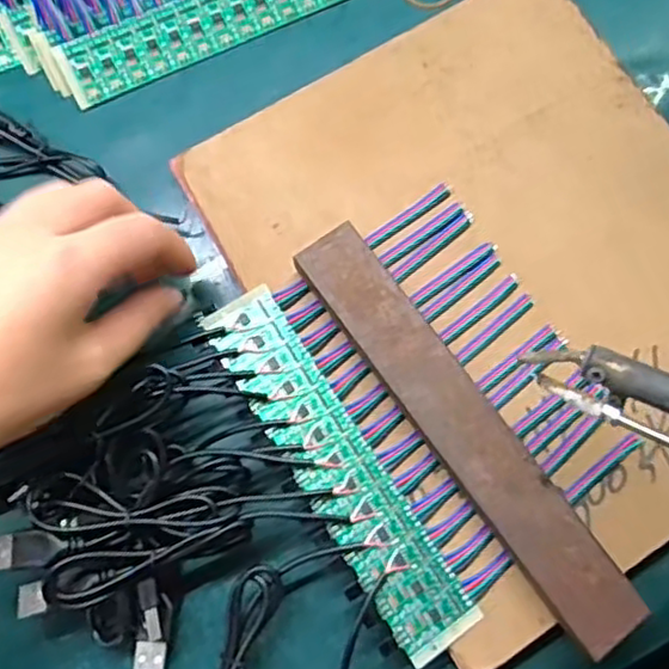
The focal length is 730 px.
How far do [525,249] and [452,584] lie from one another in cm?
14.7

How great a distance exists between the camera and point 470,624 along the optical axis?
298 millimetres

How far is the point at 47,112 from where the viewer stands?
371 mm

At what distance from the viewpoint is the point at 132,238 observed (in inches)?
11.07

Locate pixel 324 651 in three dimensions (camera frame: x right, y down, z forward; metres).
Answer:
(-0.002, 0.129, 0.318)

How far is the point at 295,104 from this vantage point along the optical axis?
35.0 centimetres

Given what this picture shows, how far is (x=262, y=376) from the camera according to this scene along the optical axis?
1.055ft

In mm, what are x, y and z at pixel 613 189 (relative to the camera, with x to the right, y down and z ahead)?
(133, -69, 333)

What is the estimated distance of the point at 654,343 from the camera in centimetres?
31.9

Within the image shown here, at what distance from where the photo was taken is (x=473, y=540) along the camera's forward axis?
0.304 m

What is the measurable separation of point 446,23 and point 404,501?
0.234 metres

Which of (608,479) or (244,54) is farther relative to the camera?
(244,54)

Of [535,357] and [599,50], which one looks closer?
[535,357]

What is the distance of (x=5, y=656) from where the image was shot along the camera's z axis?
32.7 cm

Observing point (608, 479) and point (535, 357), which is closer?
point (535, 357)

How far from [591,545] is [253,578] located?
13.3cm

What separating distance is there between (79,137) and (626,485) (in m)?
0.302

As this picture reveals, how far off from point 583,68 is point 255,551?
0.276 meters

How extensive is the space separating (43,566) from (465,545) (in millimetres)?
164

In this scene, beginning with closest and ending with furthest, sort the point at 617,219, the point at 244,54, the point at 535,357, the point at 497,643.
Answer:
the point at 535,357 → the point at 497,643 → the point at 617,219 → the point at 244,54

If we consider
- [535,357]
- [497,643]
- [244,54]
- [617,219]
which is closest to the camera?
[535,357]

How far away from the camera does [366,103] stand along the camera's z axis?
13.73 inches

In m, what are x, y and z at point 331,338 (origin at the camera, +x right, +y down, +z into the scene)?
(0.000, 0.001, 0.326)
